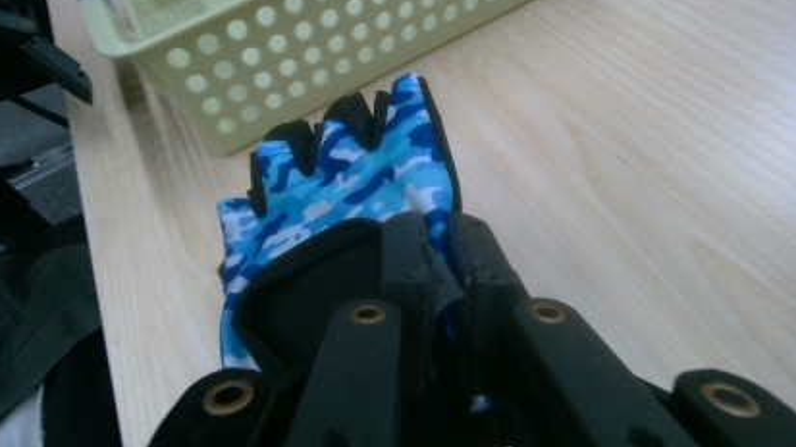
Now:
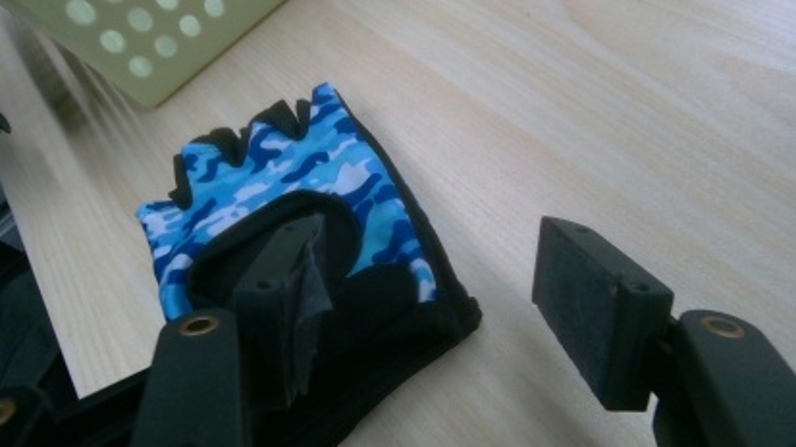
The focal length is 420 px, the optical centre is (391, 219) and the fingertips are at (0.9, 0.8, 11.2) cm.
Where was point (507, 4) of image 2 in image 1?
[537, 147]
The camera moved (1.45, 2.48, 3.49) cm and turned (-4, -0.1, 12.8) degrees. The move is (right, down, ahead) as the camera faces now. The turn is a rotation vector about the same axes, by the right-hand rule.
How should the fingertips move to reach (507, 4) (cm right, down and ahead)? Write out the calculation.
Same point in image 1: (537, 147)
Lens distortion: small
Corrected for the turn = (537, 147) rotated by (4, 0.1, -12.8) degrees = (517, 85)
Parallax in y = 85 - 4 = 81 px
Pixels from centre = 85 - 219 = -134 px
Depth = (focal length · move down - pixels from centre · move ahead) / parallax = (420 · 2.48 - (-134) · 3.49) / 81 = (1041.6 - (-467.66)) / 81 = 1509.26 / 81 = 18.6 cm
Right of the camera = (x - centre x) · depth / focal length = (507 - 391) · 18.6 / 420 = 5.1 cm
Down from the camera = (y - centre y) · depth / focal length = (4 - 219) · 18.6 / 420 = -9.5 cm
Offset = (right, down, depth) - fingertips = (5.1, -9.5, 18.6) - (0.9, 0.8, 11.2) = (4.2, -10.3, 7.4) cm
Is that point where the fingertips would close? no
